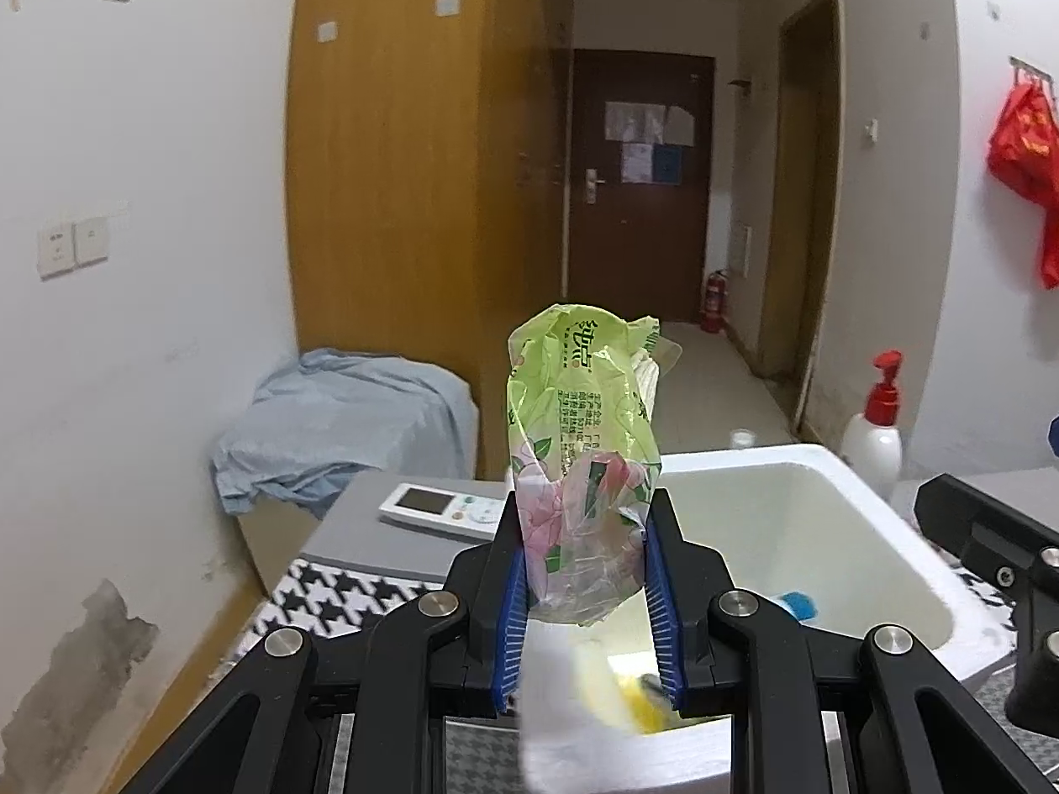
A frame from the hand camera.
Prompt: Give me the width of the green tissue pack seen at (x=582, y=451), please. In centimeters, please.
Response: Approximately 3.3 cm

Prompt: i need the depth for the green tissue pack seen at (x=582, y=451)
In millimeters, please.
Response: Approximately 109 mm

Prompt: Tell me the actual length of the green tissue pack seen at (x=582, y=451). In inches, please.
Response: Approximately 3.0 in

